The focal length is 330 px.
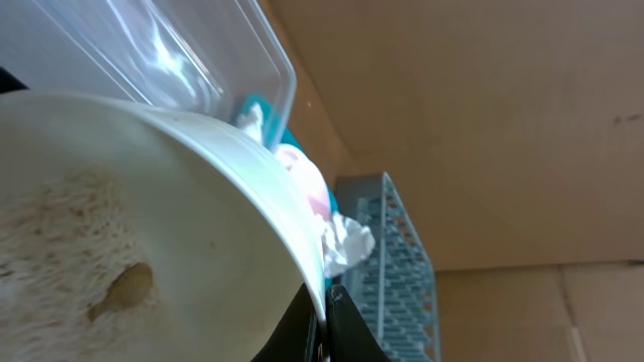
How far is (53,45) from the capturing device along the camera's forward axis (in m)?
0.238

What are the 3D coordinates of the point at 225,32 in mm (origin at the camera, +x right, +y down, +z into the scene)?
(-101, -155, 338)

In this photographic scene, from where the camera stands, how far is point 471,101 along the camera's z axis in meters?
0.650

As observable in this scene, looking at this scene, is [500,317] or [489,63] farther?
[500,317]

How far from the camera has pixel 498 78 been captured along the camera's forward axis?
0.603m

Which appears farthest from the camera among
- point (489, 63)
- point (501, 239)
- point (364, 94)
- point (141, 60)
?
point (501, 239)

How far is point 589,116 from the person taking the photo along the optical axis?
636 millimetres

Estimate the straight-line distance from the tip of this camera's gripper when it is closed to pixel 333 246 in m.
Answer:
0.355

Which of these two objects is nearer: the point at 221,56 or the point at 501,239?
the point at 221,56

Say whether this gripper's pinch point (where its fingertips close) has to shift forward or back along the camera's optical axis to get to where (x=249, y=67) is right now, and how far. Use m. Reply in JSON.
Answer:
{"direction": "forward", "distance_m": 0.269}

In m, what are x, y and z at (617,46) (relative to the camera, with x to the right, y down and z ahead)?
(0.482, -0.222, 0.531)

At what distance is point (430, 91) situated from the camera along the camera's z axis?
644 mm

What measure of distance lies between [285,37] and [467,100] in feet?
1.226

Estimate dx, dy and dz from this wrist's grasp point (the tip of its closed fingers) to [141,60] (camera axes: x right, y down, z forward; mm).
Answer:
(-168, -147, 207)

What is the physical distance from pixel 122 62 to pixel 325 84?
0.434 m

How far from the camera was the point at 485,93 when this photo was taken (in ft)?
2.070

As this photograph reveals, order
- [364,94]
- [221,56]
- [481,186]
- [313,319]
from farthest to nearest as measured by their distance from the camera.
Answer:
[481,186], [364,94], [221,56], [313,319]

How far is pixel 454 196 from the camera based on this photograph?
88.7 centimetres

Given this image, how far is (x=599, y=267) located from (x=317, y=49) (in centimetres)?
114.1

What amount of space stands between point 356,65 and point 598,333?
3.519 feet

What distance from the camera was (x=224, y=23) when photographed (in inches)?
12.98

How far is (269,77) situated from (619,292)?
1.249m

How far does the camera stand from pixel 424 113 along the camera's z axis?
27.07 inches

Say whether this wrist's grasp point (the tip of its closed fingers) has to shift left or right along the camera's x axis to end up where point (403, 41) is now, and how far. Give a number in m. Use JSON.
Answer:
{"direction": "right", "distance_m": 0.143}

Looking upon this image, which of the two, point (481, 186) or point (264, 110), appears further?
point (481, 186)

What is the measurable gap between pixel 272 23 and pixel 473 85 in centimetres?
39.0

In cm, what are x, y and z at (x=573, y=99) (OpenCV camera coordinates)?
(47.5, -15.8, 61.4)
